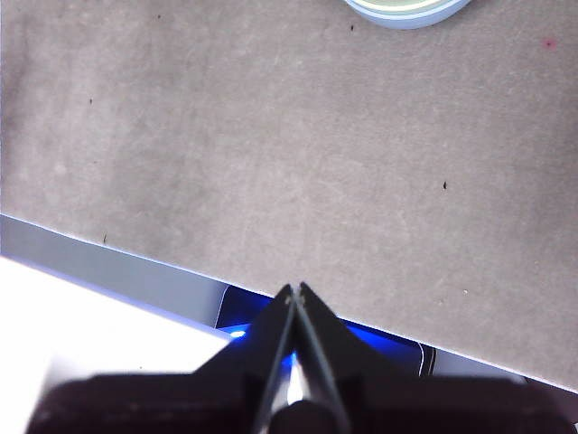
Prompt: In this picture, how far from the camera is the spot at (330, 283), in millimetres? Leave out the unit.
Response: 356

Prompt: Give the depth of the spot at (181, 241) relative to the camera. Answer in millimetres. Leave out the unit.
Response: 409

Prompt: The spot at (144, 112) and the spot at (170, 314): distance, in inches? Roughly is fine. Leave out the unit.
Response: 8

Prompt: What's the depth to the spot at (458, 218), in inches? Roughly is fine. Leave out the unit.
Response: 13

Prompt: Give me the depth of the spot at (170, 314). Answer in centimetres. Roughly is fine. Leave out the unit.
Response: 41

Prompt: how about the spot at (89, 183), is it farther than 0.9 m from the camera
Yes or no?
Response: No

